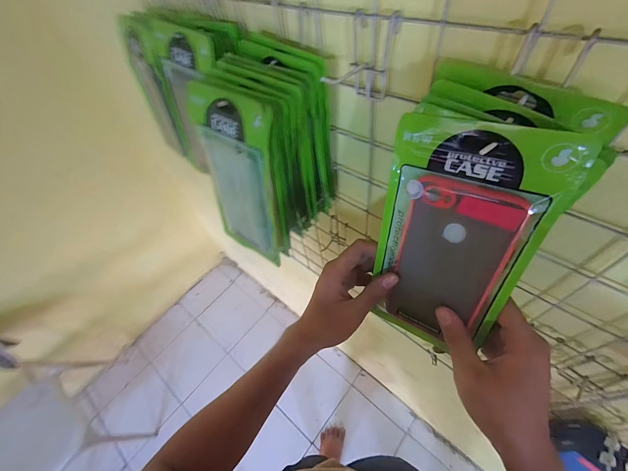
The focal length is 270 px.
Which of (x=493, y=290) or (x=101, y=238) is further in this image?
(x=101, y=238)

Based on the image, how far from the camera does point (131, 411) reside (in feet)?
4.341

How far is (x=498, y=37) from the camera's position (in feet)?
0.594

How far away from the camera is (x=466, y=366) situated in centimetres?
22.5

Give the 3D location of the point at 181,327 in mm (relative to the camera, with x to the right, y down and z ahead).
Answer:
(-734, 509, 1508)

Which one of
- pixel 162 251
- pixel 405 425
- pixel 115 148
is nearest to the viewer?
pixel 115 148

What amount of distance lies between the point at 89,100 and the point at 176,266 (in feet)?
3.130

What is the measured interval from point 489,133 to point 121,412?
1.783m

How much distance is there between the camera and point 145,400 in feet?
4.419

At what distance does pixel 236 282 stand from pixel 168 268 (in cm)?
37.4

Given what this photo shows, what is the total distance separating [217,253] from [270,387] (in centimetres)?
151.1

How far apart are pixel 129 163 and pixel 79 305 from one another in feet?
2.047

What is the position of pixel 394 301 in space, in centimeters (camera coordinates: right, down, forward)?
(8.4, 6.9, 28.5)

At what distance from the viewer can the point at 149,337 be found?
1.465m

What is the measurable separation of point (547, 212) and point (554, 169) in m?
0.028

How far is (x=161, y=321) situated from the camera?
152.0cm

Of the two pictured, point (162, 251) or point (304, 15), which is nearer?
point (304, 15)

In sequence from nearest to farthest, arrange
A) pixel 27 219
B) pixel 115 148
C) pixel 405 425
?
pixel 27 219 < pixel 115 148 < pixel 405 425

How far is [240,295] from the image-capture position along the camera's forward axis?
160.1 cm

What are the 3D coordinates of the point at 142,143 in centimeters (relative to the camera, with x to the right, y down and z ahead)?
(-65.0, -34.8, 103.4)

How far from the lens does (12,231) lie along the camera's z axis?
0.642 meters

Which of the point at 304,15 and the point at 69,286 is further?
the point at 69,286

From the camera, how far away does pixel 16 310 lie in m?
0.875
